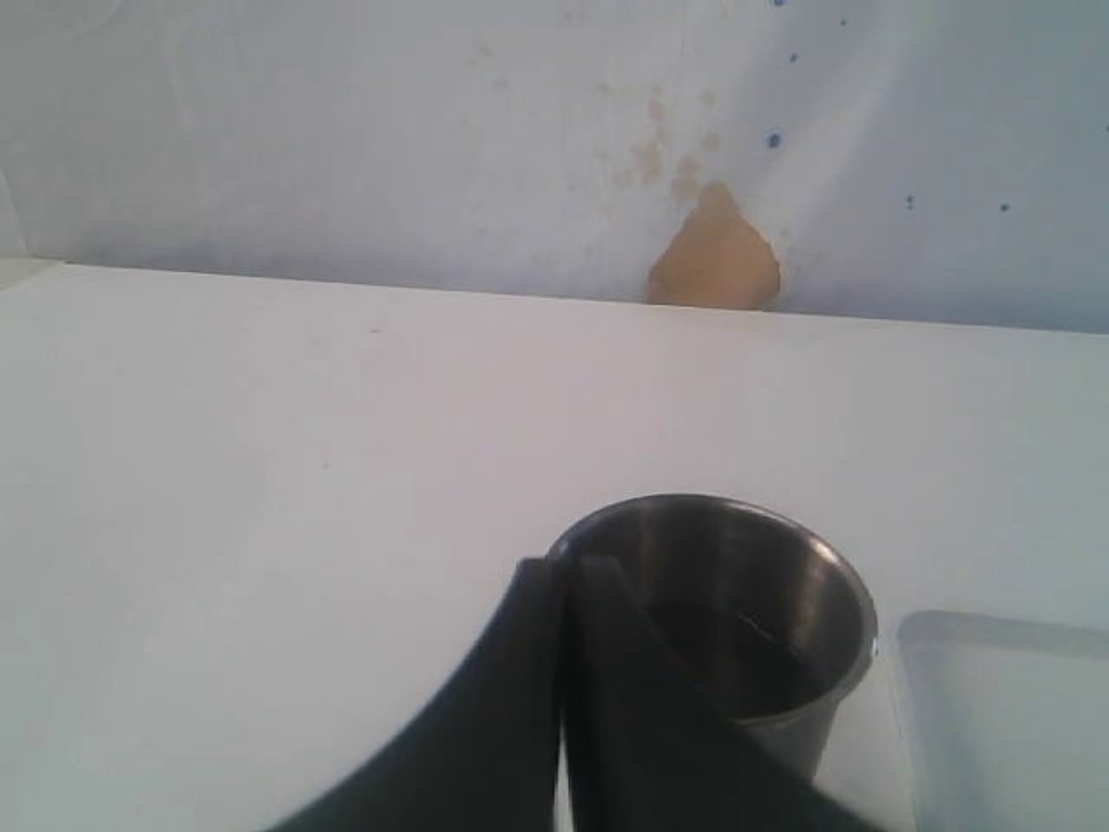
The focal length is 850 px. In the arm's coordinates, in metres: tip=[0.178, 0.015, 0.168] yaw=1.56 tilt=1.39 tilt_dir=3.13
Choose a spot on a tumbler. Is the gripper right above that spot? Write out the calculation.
Tumbler: pixel (763, 607)
Where the gripper would land: below the image
Error right in the image ≈ 0.066 m
Error up in the image ≈ 0.105 m
Image right, in the arm's axes = (cos(yaw), sin(yaw)) = (cos(1.56), sin(1.56)) = (0.011, 1.000)
Image up, in the arm's axes = (-sin(yaw), cos(yaw)) = (-1.000, 0.011)
Move = error right × image right + error up × image up = 0.066 × (0.011, 1.000) + 0.105 × (-1.000, 0.011) = (-0.104, 0.067) m
Goal = tip + move = (0.178, 0.015) + (-0.104, 0.067) = (0.074, 0.082) m
Length of the move = √((-0.104)² + 0.067²) = 0.124 m
Lined up (within 0.02 m)? 0.124 ≥ 0.02, so no
